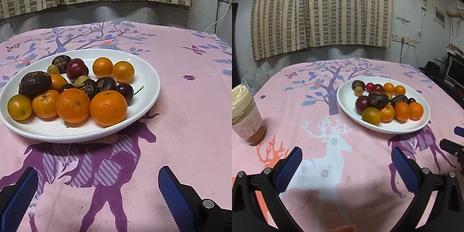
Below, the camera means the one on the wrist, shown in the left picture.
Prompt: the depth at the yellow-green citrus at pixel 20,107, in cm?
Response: 20.0 centimeters

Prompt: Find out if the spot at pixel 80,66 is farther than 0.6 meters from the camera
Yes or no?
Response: no

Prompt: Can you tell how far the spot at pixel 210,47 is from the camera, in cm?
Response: 46.0 centimeters

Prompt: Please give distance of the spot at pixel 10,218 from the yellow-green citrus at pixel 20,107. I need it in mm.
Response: 169 millimeters

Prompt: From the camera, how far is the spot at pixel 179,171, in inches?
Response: 6.8 inches

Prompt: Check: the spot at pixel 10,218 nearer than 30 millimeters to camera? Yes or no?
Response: no

